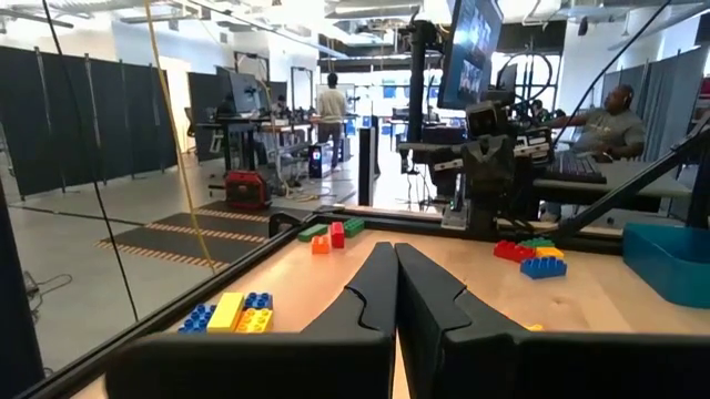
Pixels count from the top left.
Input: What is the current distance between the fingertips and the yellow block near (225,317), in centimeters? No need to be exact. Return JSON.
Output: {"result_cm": 34}
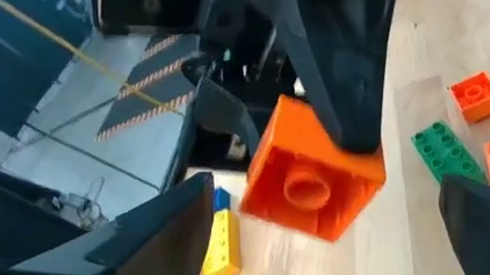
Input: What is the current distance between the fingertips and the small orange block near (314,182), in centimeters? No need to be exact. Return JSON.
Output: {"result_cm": 1}
